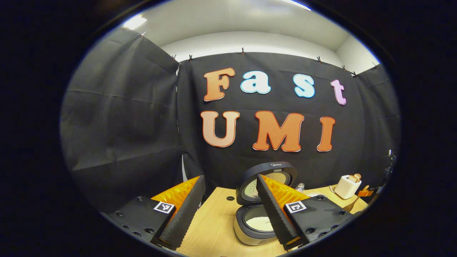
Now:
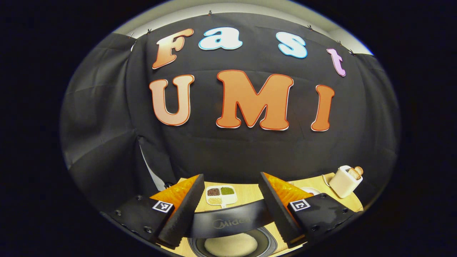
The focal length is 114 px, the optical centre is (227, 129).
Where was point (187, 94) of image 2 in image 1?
[234, 126]
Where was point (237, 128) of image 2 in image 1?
[266, 150]
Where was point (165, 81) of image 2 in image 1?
[216, 113]
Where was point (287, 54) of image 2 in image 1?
[300, 96]
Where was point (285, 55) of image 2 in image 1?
[299, 97]
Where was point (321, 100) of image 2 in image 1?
[324, 128]
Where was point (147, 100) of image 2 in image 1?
[195, 124]
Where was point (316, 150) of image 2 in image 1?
[321, 165]
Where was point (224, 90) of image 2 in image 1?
[259, 125]
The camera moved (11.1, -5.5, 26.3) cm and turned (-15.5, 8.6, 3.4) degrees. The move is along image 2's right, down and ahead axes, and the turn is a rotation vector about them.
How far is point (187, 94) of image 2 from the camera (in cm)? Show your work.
In image 1: (234, 126)
Lens distortion: too large to triangulate
Depth: about 52.3 cm
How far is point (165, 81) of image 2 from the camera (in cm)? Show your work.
In image 1: (216, 113)
Lens distortion: too large to triangulate
Depth: about 51.3 cm
